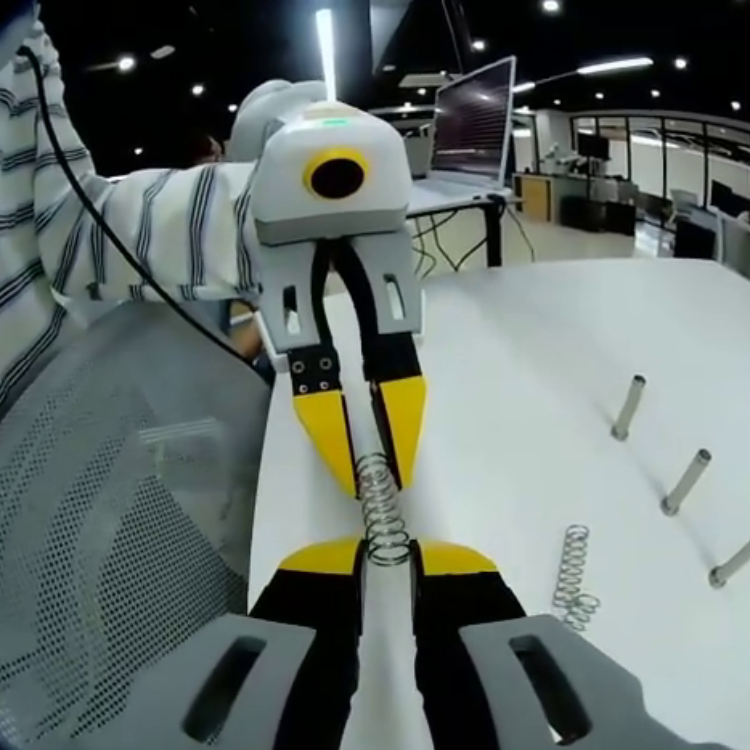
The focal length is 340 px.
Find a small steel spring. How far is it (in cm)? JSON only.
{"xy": [387, 537], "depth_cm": 12.3}
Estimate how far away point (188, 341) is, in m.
0.289
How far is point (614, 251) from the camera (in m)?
2.968
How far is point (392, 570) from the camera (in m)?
0.189
